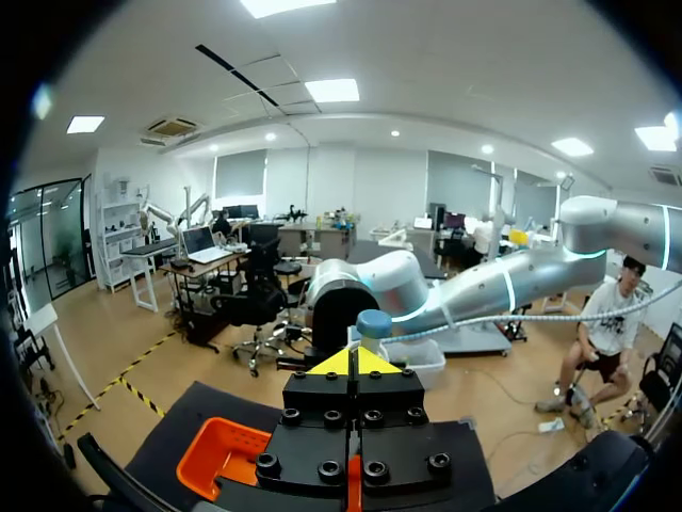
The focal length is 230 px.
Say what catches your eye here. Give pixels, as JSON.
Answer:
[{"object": "orange bin", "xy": [218, 458]}]

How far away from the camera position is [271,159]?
4663 mm

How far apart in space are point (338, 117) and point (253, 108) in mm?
1291

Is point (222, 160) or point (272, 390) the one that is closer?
point (272, 390)

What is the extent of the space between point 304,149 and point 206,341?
173.35 inches

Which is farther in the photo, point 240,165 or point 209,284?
point 240,165

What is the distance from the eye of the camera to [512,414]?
0.997 metres

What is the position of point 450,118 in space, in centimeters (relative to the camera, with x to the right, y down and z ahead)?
(147.9, -222.9, 263.6)

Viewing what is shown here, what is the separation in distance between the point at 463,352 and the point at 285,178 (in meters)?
4.816

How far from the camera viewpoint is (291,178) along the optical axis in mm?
4746

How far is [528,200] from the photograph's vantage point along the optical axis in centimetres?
428.3

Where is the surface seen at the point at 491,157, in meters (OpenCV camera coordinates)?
(2.994, -2.349, 3.752)

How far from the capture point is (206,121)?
97.79 inches

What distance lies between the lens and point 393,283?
0.349 m

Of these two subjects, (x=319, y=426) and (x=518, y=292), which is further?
(x=518, y=292)

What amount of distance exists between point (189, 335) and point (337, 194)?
12.565ft

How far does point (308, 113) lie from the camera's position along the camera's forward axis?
285.2 cm

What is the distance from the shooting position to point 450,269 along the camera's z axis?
4.133 m
